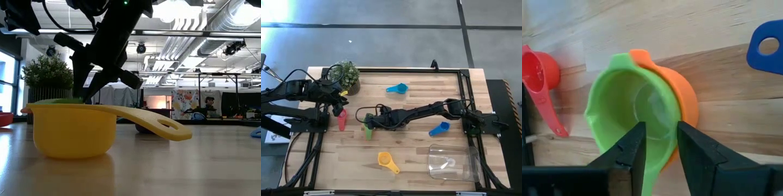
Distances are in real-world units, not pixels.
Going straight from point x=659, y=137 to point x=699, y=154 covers 3 inches.
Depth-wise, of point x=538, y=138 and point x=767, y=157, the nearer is point x=767, y=157.
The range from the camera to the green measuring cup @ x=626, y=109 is 7 inches.
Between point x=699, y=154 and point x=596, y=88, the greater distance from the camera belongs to point x=596, y=88.
